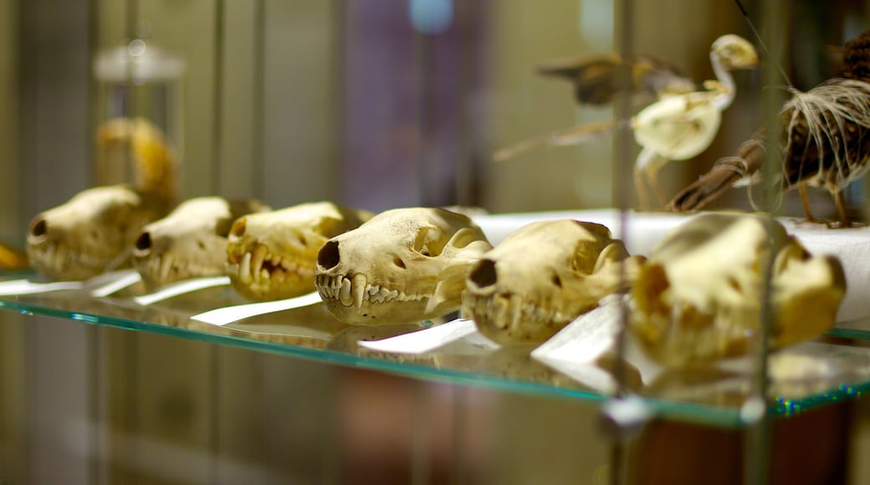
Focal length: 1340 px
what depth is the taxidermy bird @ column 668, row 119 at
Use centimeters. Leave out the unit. 90.2
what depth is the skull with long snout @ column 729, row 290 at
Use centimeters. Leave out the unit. 67.4
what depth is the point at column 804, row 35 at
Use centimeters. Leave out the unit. 84.0
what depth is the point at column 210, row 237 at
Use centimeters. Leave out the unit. 96.2
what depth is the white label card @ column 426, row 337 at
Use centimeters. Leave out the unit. 80.4
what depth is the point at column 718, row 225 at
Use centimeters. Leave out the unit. 70.2
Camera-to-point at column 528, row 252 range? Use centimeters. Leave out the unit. 75.8
